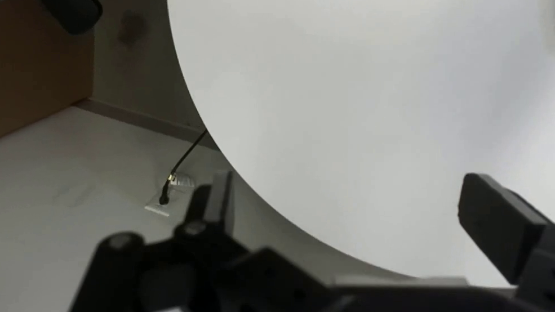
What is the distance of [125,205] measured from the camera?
111.7 cm

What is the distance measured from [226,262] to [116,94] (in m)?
1.642

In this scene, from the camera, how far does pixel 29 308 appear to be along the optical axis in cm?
79.0

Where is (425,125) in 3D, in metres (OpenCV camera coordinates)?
(0.221, -0.046, 0.624)

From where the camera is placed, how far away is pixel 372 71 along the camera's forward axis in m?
0.608

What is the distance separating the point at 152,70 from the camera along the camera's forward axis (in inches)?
59.92

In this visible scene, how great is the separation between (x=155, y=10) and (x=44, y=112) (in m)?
0.522

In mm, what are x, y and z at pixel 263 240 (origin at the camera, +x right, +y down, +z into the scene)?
(-36, 210, 1039)

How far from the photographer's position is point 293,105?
659 millimetres

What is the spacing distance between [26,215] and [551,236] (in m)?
1.129

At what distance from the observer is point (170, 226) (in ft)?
3.521

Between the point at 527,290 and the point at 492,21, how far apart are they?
546mm

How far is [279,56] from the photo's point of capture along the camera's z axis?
0.631 m

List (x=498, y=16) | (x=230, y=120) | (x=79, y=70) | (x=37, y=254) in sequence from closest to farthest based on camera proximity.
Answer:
(x=498, y=16) → (x=230, y=120) → (x=37, y=254) → (x=79, y=70)

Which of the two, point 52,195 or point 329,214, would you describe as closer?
point 329,214

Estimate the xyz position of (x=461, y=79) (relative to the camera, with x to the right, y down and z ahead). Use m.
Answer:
(0.257, -0.108, 0.582)

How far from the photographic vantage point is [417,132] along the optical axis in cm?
63.1

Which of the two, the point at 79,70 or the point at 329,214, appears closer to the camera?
the point at 329,214

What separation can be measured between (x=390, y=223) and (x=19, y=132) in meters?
1.228

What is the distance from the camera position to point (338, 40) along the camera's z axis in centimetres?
60.0

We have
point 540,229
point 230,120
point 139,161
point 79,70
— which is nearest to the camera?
point 540,229

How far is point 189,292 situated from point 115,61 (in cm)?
159.3

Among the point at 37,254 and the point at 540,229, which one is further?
the point at 37,254
